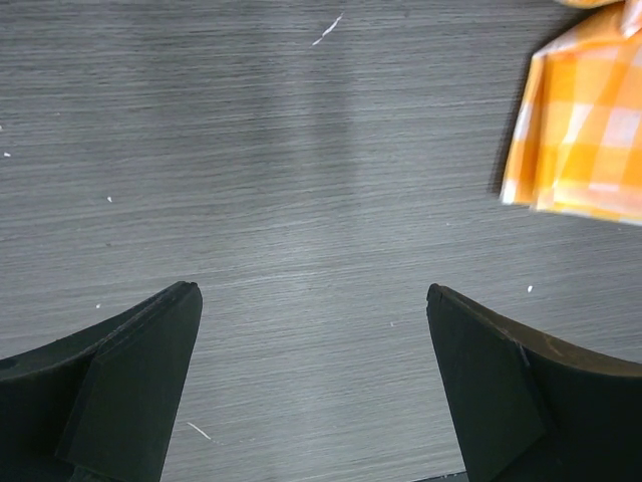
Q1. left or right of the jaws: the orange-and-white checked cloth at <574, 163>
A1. right

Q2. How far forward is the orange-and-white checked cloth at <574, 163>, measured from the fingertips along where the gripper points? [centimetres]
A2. 13.2 cm

